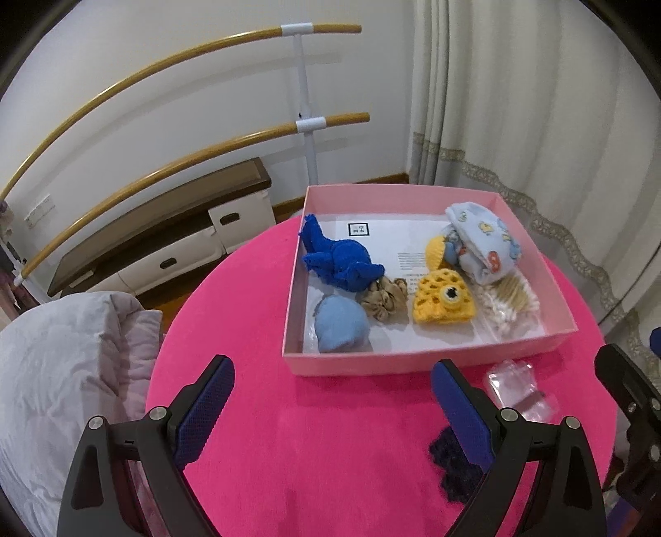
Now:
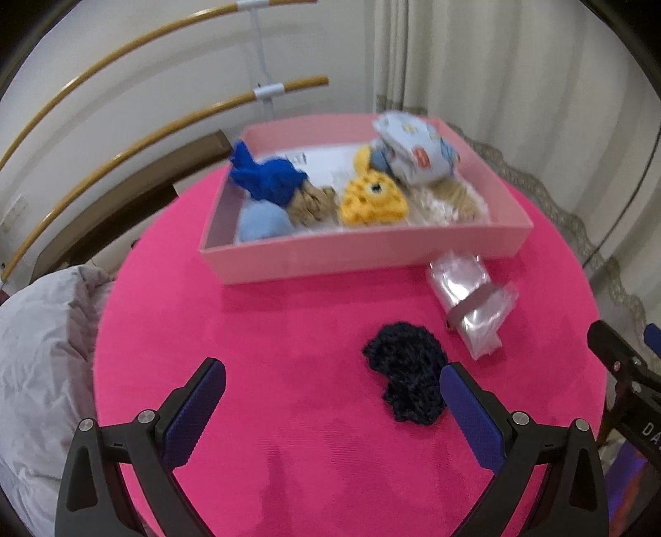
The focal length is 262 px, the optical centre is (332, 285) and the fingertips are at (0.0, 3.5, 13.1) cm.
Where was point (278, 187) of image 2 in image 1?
[354, 279]
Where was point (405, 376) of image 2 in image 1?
[461, 470]
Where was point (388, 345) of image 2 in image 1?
[450, 447]
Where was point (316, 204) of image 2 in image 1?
[392, 302]
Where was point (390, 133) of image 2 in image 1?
[466, 231]
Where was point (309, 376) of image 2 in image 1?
[379, 469]
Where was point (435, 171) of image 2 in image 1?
[502, 273]
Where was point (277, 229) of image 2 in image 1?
[359, 335]
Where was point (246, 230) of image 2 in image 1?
[325, 330]
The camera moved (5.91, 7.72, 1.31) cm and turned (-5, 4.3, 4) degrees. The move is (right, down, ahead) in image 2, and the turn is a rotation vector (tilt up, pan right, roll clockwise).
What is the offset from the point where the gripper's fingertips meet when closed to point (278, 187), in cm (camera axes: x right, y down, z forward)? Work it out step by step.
Match in image 1: (354, 279)
Lens distortion: too large to triangulate
Depth ≈ 26.9 cm
Right of the camera ≈ -5.9 cm
Down from the camera ≈ -10.8 cm
From the fingertips = (right, down, depth) − fingertips = (-5.9, -10.8, 26.9) − (0.0, 3.5, 13.1) = (-5.9, -14.3, 13.8) cm
Between the fingers? no
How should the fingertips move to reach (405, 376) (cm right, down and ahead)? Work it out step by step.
Match in image 1: (461, 470)
Lens distortion: too large to triangulate
Depth ≈ 18.8 cm
Right of the camera ≈ 5.6 cm
Down from the camera ≈ 6.9 cm
From the fingertips = (right, down, depth) − fingertips = (5.6, 6.9, 18.8) − (0.0, 3.5, 13.1) = (5.6, 3.4, 5.7) cm
Between the fingers? no
